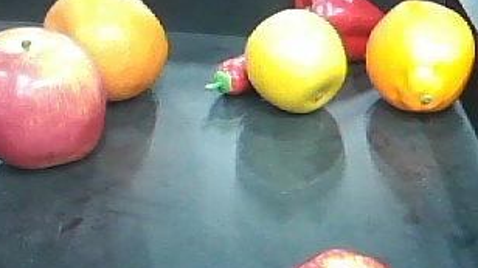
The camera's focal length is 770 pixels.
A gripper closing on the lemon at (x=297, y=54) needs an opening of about 8.4 centimeters.
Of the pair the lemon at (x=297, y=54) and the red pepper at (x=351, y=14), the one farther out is the red pepper.
